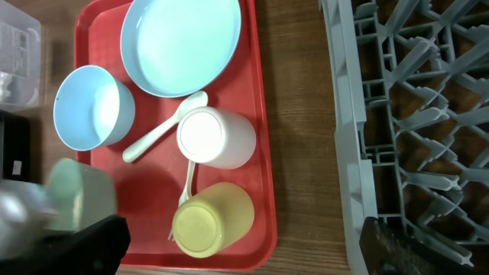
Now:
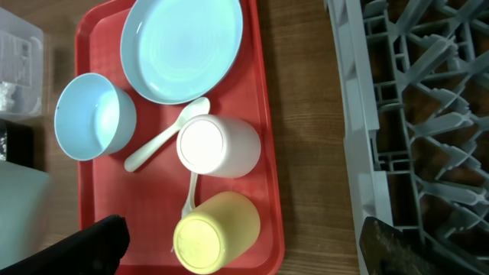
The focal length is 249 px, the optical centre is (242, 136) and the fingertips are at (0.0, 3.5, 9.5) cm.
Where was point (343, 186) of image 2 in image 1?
[333, 177]
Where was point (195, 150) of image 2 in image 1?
[195, 140]
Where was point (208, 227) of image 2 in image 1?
[207, 213]
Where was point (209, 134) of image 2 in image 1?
[209, 125]
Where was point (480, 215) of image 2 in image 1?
[456, 203]
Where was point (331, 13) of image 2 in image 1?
[325, 13]
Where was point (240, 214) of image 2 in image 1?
[235, 202]
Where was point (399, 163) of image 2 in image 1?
[385, 155]
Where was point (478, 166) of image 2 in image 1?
[455, 159]
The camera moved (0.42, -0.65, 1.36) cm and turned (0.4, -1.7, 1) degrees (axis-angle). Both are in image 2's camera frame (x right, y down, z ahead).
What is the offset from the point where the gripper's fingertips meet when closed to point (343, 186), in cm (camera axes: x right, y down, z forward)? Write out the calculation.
Match in image 1: (333, 177)
Lens distortion: small
Corrected for the turn = (333, 177) rotated by (-0.4, 1.7, -1) degrees = (342, 178)
Disparity in y = 178 - 186 = -8 px, too small to triangulate
Depth ~ 27.1 cm
Right of the camera = (x - centre x) * depth / focal length = (343 - 242) * 27.1 / 249 = 11.0 cm
Down from the camera = (y - centre y) * depth / focal length = (186 - 136) * 27.1 / 249 = 5.4 cm
From the fingertips = (right, down, depth) - fingertips = (11.0, 5.4, 27.1) - (0.0, 3.5, 9.5) = (11.0, 1.9, 17.6) cm
Would the fingertips close on that exact spot? no
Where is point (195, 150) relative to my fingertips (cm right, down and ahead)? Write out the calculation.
Match in image 1: (195, 140)
Lens distortion: small
Corrected for the turn = (195, 140) rotated by (-0.4, 1.7, -1) degrees = (203, 142)
Disparity in x = 203 - 195 = 8 px, too small to triangulate
Depth ~ 23.3 cm
Right of the camera = (x - centre x) * depth / focal length = (195 - 242) * 23.3 / 249 = -4.4 cm
Down from the camera = (y - centre y) * depth / focal length = (150 - 136) * 23.3 / 249 = 1.3 cm
From the fingertips = (right, down, depth) - fingertips = (-4.4, 1.3, 23.3) - (0.0, 3.5, 9.5) = (-4.4, -2.2, 13.8) cm
Would the fingertips close on that exact spot? no
